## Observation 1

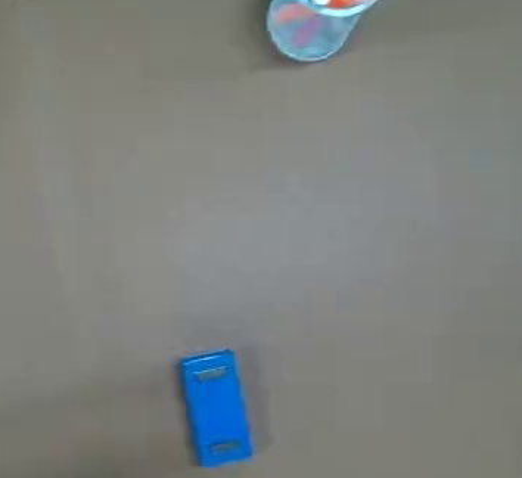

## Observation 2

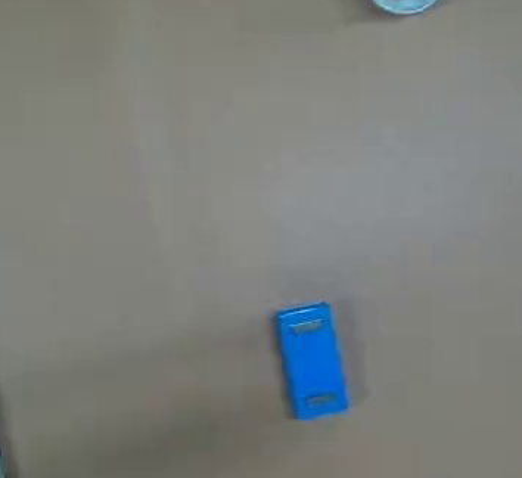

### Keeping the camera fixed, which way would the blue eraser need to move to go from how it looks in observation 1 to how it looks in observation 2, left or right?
right

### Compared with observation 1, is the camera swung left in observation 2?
yes

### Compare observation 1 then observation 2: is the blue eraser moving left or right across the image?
right

